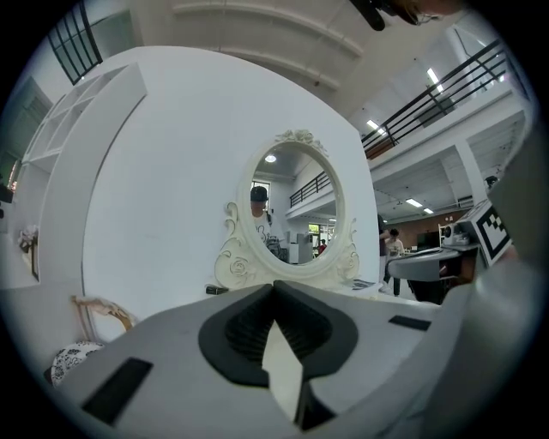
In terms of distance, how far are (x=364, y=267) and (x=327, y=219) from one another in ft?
1.20

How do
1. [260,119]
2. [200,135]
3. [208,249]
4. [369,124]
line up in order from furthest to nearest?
[369,124], [260,119], [200,135], [208,249]

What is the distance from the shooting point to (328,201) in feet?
2.04

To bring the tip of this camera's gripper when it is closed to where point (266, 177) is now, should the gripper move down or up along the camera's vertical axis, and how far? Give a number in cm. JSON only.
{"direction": "up", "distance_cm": 22.0}

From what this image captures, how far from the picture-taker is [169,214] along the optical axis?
398mm

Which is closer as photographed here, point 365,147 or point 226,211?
point 226,211

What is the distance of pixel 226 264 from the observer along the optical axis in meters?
0.40

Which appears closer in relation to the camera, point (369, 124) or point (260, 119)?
point (260, 119)

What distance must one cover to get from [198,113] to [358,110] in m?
5.58

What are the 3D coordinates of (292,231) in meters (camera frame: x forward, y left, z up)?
(0.533, -0.080, -0.059)

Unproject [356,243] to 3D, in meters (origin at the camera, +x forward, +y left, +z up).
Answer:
(0.595, -0.432, -0.135)

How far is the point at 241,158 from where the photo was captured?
1.640 ft

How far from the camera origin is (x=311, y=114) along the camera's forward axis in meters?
0.71

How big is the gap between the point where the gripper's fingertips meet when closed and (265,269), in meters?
0.36

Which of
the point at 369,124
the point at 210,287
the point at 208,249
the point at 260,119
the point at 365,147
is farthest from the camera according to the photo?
the point at 369,124

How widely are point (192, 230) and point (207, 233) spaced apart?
0.181ft

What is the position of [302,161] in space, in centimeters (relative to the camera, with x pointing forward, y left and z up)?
(62.3, -15.0, 28.4)

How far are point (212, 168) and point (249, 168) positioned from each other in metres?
0.15

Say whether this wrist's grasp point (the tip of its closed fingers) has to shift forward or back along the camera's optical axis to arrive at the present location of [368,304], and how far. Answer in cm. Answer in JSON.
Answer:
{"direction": "back", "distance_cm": 6.0}

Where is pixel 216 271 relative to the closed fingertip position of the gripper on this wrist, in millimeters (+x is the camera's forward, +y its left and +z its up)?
(280, 194, -127)

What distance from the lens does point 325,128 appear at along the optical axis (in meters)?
0.72

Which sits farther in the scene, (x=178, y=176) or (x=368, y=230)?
(x=368, y=230)

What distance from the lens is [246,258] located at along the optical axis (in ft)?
1.41

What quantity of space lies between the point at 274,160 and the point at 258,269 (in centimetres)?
46.8

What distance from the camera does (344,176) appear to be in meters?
0.67

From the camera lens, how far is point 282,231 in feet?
1.70

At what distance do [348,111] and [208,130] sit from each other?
5.25 metres
